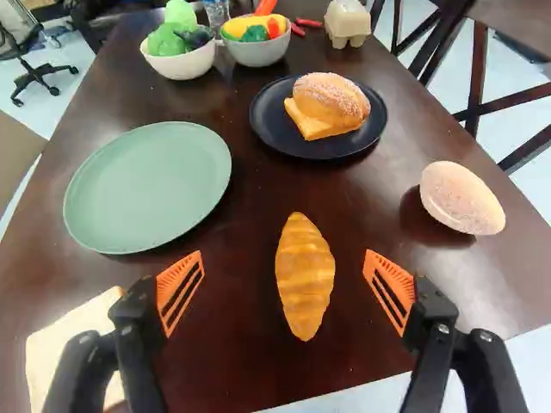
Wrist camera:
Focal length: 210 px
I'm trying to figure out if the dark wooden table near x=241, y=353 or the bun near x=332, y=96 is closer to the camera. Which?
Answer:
the dark wooden table
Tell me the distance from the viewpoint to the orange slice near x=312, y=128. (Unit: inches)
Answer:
13.7 in
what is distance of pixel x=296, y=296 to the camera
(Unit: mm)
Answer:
206 mm
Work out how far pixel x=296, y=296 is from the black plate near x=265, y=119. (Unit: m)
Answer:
0.323 m
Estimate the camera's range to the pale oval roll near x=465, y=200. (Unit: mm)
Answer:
238 mm
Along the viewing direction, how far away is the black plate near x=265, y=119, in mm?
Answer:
383 mm
